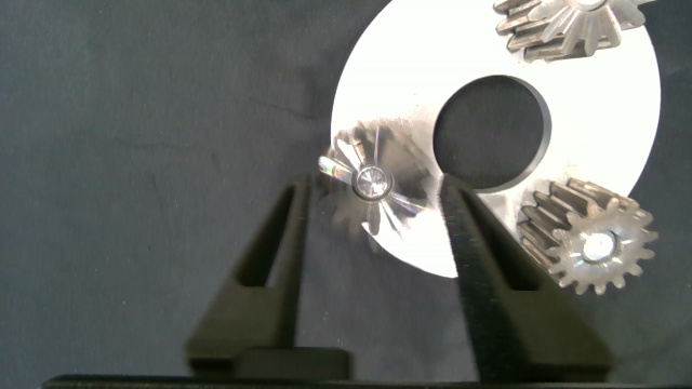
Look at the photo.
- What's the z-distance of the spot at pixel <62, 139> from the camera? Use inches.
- approx. 6.5 inches
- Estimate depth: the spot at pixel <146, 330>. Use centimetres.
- approx. 19.5 centimetres
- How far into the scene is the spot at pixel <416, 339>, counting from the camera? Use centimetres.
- approx. 19.4 centimetres
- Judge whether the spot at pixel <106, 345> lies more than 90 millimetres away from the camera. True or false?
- true
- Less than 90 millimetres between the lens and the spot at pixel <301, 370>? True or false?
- true
